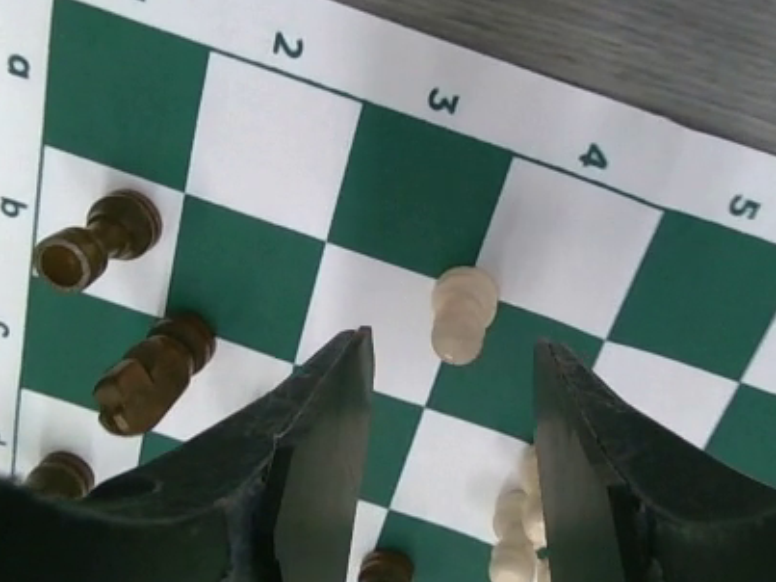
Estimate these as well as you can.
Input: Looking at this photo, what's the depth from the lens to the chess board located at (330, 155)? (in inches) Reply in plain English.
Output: 7.0 inches from the camera.
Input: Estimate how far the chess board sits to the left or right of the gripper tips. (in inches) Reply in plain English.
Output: From here, 1.1 inches to the left.
